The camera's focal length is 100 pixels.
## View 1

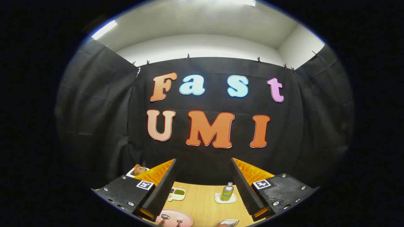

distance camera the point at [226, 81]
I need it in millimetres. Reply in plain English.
Roughly 803 mm from the viewpoint.
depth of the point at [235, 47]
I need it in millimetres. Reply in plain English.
Roughly 923 mm.
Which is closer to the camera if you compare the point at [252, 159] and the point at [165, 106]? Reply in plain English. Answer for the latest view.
The point at [252, 159] is closer to the camera.
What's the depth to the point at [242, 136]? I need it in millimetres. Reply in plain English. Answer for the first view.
That's 730 mm.
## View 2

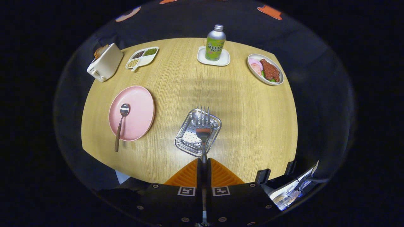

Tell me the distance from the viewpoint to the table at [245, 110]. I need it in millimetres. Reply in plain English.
Maybe 323 mm.
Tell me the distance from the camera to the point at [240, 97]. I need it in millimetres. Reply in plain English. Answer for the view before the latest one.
Looks like 768 mm.
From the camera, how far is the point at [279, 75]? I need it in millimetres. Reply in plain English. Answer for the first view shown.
Approximately 745 mm.
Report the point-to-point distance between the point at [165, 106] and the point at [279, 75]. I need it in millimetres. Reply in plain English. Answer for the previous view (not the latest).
Roughly 1153 mm.
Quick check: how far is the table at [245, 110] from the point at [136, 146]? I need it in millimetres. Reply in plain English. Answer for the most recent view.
Roughly 391 mm.
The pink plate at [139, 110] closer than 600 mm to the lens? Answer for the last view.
Yes
